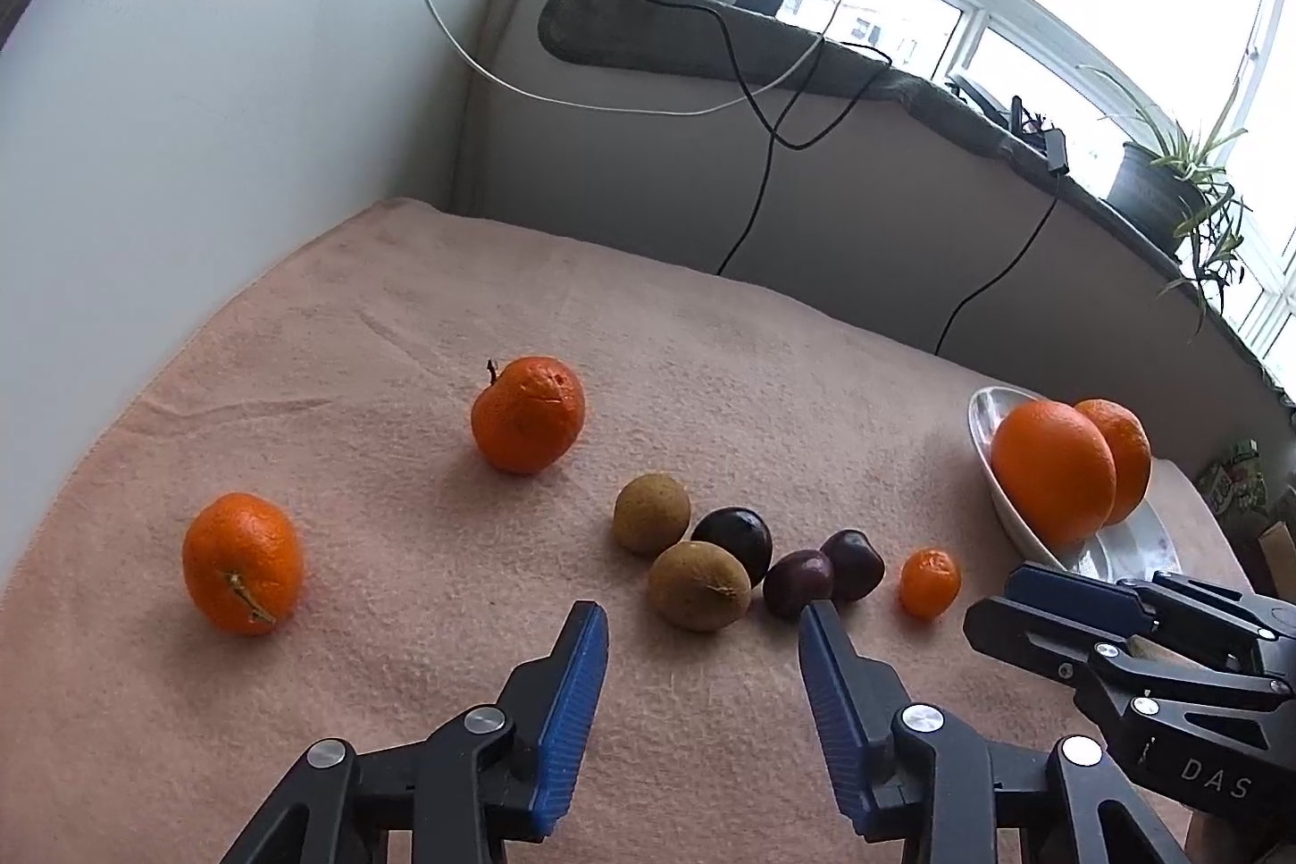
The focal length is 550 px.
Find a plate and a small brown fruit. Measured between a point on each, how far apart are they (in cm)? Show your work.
Plate: at (1133, 547), depth ≈ 26.8 cm
Small brown fruit: at (697, 582), depth ≈ 15.2 cm
Offset in the image plane ≈ 27.4 cm
Depth offset = 26.8 - 15.2 = 11.6 cm
Total distance = √(offset in the image plane² + depth offset²) = √(27.4² + 11.6²) = 29.8 cm
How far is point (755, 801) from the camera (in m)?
0.128
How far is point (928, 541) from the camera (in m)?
0.233
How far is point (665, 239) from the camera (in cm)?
46.0
